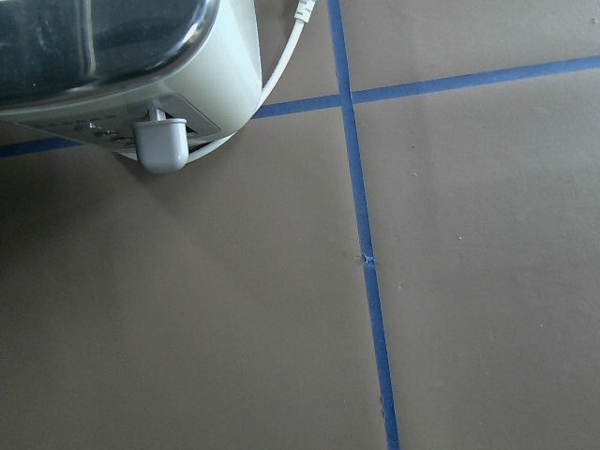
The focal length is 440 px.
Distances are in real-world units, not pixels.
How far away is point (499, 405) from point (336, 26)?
339 millimetres

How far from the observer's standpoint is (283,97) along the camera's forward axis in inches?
14.09

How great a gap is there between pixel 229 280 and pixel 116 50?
21.9cm

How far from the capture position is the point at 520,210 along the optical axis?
0.35 meters

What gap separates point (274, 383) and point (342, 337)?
7.0 centimetres

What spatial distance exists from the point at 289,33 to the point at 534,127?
0.698ft

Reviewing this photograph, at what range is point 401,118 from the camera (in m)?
0.35

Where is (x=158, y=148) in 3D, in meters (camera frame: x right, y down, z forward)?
(-0.073, -0.041, 0.225)

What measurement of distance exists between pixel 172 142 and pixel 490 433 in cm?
33.9

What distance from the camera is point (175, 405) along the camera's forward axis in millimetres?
369

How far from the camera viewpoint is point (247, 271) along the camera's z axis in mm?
363

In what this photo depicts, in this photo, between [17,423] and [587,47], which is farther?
[17,423]

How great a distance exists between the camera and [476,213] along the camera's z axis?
0.36 meters

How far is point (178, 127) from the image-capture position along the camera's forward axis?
226 millimetres

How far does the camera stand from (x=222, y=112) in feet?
0.90

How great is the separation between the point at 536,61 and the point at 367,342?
266 millimetres

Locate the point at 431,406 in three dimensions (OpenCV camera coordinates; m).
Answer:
(0.109, 0.149, 0.362)

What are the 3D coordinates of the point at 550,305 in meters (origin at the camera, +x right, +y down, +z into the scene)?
(0.205, 0.064, 0.356)

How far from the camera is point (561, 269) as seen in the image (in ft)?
1.17
